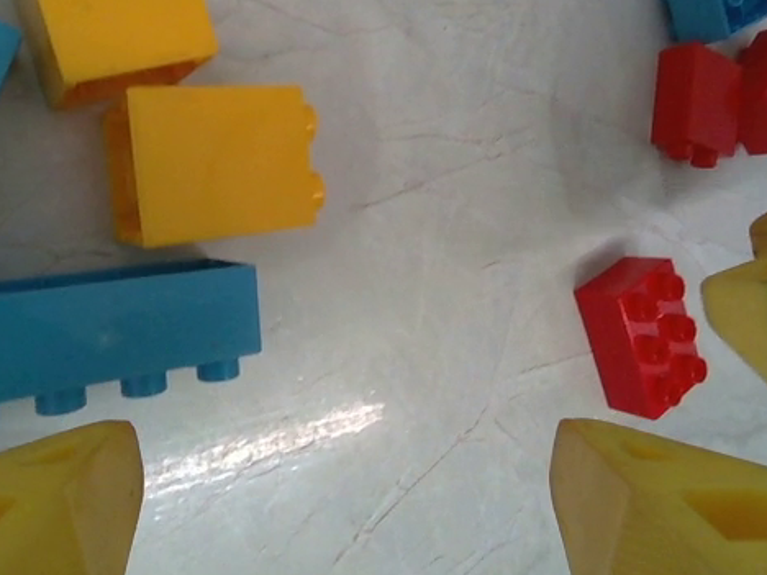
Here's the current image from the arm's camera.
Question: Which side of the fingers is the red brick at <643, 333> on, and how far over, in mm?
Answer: Right by 103 mm

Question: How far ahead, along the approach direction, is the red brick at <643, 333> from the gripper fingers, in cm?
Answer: 11.0 cm

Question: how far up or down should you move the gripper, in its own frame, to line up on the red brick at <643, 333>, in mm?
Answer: Down by 61 mm

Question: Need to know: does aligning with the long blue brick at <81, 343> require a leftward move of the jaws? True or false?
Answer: True

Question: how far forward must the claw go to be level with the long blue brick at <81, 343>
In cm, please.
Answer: 2.9 cm

